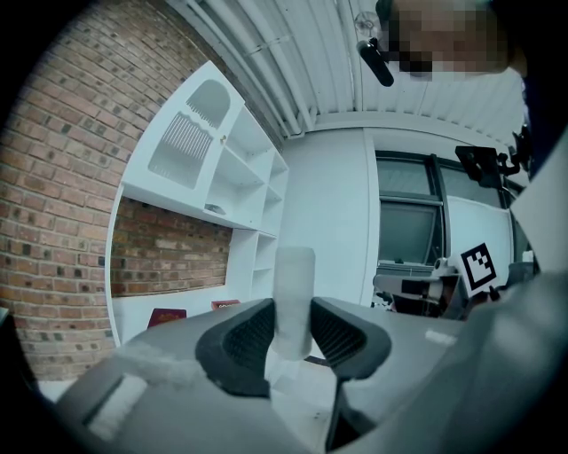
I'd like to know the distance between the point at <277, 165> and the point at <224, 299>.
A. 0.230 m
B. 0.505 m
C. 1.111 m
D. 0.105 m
C.
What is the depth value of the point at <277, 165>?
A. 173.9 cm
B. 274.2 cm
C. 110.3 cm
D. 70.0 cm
C.
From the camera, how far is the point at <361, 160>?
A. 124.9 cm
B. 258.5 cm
A.
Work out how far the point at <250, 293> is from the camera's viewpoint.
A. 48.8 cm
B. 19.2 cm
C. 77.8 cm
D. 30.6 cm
C.
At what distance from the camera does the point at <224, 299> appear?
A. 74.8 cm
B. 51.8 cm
A.
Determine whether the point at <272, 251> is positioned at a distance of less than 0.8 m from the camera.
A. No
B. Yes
A.
